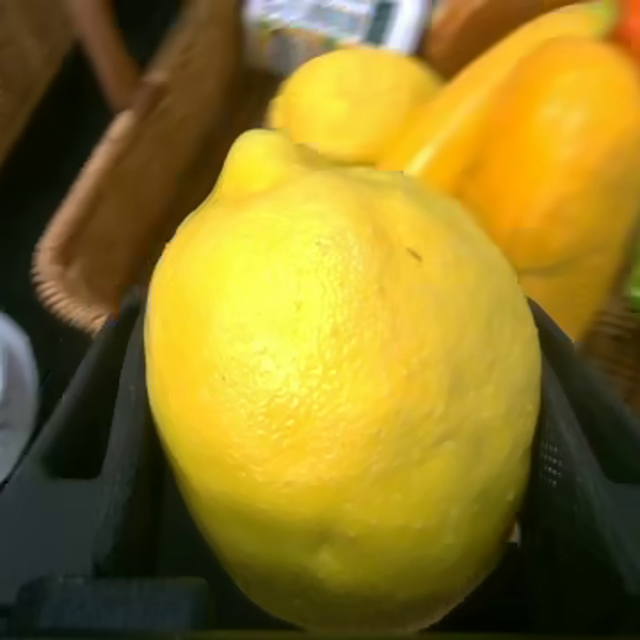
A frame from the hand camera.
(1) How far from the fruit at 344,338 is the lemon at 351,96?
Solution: 18.6 cm.
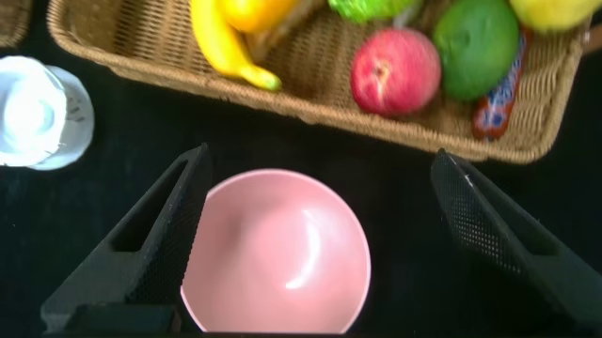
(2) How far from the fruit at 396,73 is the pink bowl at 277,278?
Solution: 20.8 cm.
